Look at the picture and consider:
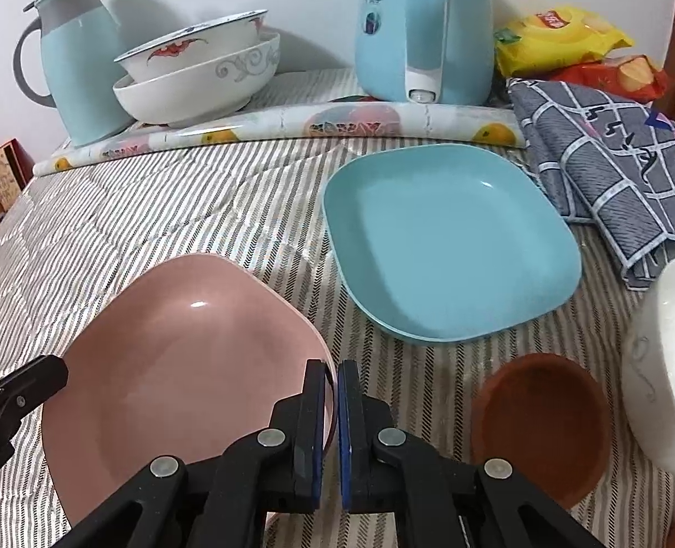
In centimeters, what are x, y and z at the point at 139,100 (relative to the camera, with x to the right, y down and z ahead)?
(-19.0, -16.9, 25.8)

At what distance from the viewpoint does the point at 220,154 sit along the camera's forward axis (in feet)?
0.951

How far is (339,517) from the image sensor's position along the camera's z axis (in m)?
0.123

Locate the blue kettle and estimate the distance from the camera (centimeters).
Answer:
(421, 5), 17.5 centimeters

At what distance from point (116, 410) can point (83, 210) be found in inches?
9.22

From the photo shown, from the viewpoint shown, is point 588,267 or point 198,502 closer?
point 198,502

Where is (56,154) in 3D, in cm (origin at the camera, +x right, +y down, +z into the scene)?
(-40.8, -18.0, 35.1)

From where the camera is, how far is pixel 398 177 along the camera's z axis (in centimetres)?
22.6

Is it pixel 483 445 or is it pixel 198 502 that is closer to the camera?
pixel 198 502

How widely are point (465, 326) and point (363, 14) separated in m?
0.290

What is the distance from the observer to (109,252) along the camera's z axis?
0.762ft

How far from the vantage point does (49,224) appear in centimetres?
27.3

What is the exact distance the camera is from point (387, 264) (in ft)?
0.645

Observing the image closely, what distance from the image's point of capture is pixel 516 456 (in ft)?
0.394

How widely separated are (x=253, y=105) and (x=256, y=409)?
0.328 meters

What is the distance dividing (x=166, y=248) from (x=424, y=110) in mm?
229

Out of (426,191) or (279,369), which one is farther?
(426,191)

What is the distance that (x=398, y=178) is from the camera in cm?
22.6
